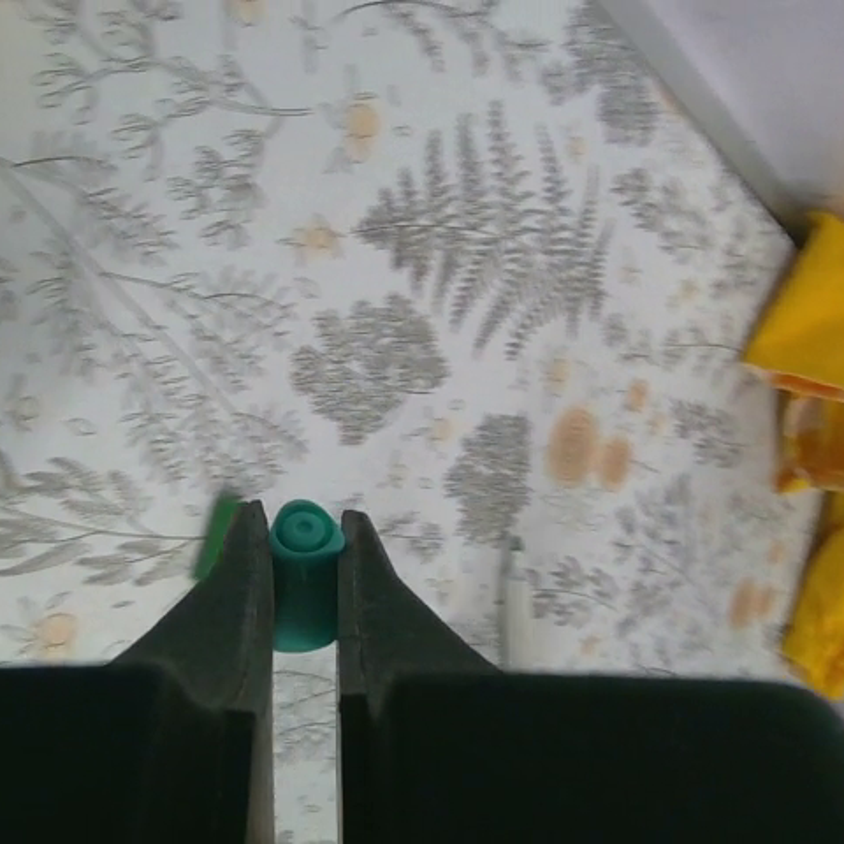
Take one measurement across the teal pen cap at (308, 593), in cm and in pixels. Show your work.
Physical size ≈ 2.5 cm
Edge pixels: (308, 502), (308, 651)
Size in the image = 651 − 502 = 149 px
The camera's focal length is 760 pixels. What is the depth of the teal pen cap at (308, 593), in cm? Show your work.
Distance = focal length × physical size / size in the image = 760 × 2.5 / 149 = 12.8 cm
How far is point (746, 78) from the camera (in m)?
0.397
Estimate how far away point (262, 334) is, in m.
0.250
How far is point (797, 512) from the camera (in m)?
0.569
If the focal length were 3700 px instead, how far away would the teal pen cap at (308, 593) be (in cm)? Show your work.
Distance = focal length × physical size / size in the image = 3700 × 2.5 / 149 = 62.1 cm
